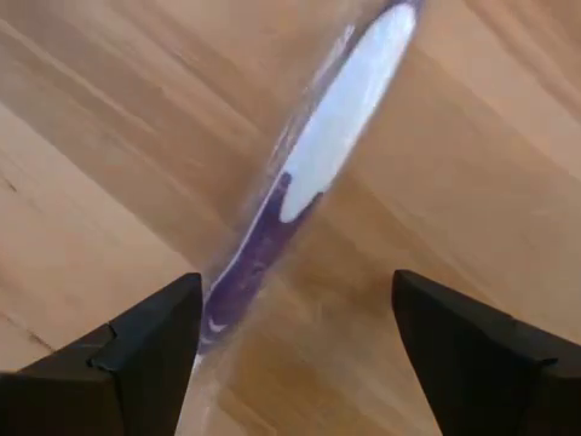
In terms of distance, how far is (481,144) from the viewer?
0.347 ft

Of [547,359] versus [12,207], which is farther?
[12,207]

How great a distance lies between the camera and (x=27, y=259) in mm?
122

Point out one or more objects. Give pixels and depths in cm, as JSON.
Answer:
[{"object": "purple-and-white toothbrush", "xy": [295, 182], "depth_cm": 11.1}]

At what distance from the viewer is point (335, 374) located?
0.121 meters

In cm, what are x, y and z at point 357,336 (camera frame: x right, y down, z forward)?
(2.0, 3.5, 11.8)

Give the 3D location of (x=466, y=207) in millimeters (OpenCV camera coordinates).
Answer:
(48, -3, 109)

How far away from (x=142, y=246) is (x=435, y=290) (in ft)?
0.274

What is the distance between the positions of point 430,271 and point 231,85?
0.251 ft

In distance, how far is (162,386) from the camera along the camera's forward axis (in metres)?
0.073

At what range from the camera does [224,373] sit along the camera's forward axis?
0.123 m

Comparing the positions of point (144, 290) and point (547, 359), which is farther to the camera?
point (144, 290)

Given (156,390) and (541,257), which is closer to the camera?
(156,390)

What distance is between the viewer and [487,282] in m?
0.112

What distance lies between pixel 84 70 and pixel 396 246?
0.104 meters

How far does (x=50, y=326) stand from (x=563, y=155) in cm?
16.1

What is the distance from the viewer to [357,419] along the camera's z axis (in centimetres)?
12.3

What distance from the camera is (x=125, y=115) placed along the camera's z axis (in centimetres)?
11.2
